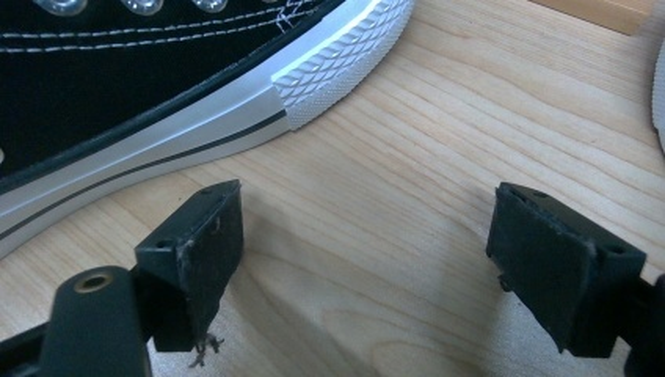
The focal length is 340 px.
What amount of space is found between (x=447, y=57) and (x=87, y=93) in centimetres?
12.9

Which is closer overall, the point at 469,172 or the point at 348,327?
the point at 348,327

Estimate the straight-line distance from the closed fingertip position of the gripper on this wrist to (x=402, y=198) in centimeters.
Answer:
1.5

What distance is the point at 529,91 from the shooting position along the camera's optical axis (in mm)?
135

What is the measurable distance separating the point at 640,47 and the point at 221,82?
0.174 m

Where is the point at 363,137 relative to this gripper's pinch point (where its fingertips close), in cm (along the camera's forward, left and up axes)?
(1.2, -0.3, 2.5)

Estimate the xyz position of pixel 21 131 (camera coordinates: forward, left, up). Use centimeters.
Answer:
(7.5, 6.9, 1.3)

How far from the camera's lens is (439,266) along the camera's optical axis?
102 millimetres

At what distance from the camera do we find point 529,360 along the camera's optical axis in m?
0.090

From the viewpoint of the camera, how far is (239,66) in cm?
9.5

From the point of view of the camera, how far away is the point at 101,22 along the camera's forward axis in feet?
0.249

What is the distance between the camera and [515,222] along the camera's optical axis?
0.081m

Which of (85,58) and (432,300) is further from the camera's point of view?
(432,300)

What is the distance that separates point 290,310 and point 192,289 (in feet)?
0.129

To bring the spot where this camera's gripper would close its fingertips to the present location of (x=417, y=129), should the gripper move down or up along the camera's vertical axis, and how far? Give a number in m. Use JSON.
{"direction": "up", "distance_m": 0.028}

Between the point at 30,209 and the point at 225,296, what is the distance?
0.058 metres

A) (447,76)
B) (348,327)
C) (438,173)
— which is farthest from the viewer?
(447,76)

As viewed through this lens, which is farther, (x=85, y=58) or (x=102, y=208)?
(x=102, y=208)

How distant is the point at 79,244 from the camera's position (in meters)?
0.106

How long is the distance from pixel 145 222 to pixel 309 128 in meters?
0.064

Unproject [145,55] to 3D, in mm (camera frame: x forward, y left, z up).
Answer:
(83, 46, 32)

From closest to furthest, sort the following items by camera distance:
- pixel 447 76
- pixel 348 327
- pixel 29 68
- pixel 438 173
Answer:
pixel 29 68
pixel 348 327
pixel 438 173
pixel 447 76

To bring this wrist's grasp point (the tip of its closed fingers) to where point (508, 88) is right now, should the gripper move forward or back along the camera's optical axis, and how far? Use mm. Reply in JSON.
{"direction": "forward", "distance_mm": 23}

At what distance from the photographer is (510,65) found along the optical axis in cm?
14.2

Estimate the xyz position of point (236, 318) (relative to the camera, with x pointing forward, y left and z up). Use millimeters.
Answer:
(95, 27, -36)

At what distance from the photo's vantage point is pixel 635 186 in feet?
0.376

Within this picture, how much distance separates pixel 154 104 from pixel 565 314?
105 mm
